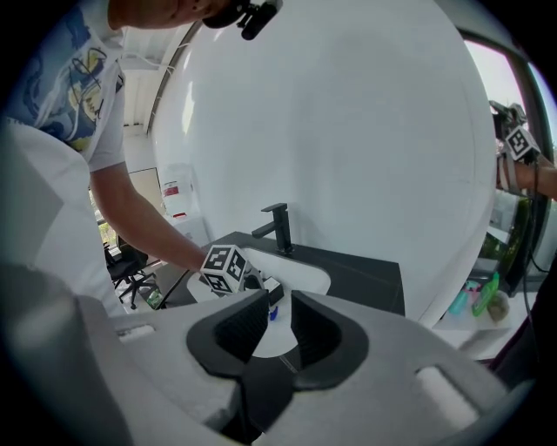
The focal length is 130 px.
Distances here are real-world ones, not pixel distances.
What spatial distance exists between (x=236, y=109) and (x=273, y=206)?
0.504 metres

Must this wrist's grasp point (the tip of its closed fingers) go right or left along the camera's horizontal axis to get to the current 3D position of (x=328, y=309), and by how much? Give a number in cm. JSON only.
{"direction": "right", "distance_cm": 3.7}

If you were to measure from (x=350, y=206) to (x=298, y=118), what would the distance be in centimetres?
33.4

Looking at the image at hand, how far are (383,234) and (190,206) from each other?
1192 mm

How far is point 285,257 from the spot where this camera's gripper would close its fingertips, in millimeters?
361

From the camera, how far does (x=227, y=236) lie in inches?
28.05

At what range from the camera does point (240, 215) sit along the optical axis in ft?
2.264

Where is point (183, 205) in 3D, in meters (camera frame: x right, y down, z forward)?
(-0.746, -0.148, 0.881)

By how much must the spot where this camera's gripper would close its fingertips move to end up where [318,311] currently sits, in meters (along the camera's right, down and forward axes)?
(0.031, -0.001, -0.038)

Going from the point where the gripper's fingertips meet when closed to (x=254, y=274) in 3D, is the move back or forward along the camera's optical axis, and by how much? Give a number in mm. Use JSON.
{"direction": "forward", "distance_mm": 240}

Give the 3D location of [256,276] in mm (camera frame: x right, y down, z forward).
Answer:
(-64, 146, 348)

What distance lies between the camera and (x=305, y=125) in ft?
1.189

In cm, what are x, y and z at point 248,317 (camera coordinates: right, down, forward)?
(-2.0, 6.1, 7.5)

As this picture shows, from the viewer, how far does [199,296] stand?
33.1 centimetres

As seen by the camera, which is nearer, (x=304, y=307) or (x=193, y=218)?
(x=304, y=307)

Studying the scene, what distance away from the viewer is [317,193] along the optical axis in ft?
1.380

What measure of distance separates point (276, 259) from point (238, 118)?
632 mm

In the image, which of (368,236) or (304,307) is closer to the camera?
(304,307)

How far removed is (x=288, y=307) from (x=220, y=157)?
0.761m

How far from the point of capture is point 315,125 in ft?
1.128

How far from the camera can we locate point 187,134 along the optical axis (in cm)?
78.8

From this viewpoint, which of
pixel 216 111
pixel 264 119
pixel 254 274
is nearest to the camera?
pixel 254 274

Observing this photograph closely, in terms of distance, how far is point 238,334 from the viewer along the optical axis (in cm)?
6.4

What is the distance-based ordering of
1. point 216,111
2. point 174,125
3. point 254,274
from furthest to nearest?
point 174,125 > point 216,111 > point 254,274

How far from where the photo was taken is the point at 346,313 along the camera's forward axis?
63mm

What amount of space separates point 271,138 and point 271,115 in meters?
0.090

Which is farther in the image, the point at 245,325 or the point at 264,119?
the point at 264,119
